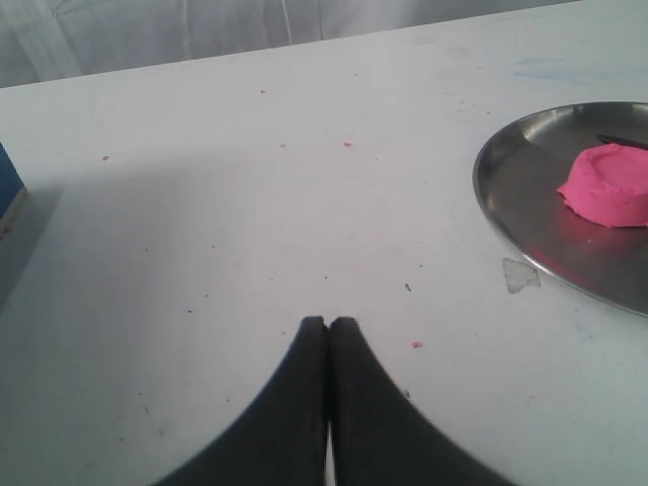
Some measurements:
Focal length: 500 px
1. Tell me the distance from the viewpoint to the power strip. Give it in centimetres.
There isn't a power strip in this view.
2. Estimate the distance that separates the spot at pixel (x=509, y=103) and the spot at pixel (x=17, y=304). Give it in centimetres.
approx 46.6 cm
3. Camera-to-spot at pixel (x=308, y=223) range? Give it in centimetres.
38.8 cm, roughly.
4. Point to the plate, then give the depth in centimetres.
(x=505, y=207), 37.7 cm
